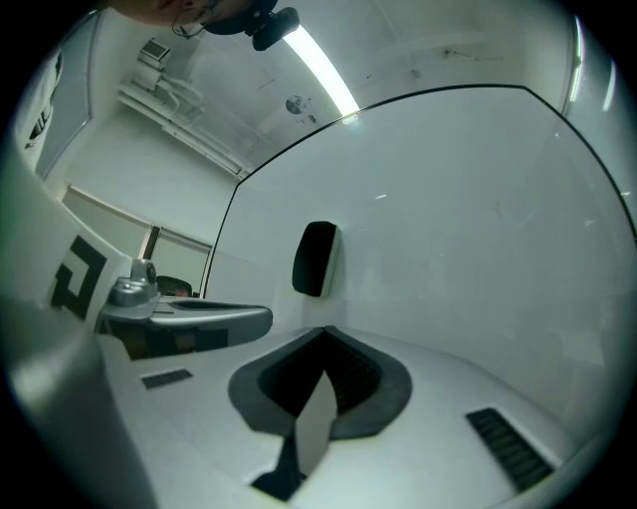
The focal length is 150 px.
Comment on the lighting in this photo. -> The scene is lit by bright tube-like ceiling lights and has a slightly greenish, muted tint.
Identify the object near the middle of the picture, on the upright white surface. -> It is a rounded rectangular block with a black face and a white side, which looks like a whiteboard eraser.
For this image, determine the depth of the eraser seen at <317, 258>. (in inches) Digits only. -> 8.5
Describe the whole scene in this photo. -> A fisheye view from a pale gripper looks toward a large, glossy white board with a dark-faced, white-backed block on it. A room with white walls, a ceiling light and ceiling-mounted equipment is visible behind, and part of a person's head shows at the top edge.
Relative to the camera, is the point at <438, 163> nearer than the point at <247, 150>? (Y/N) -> Y
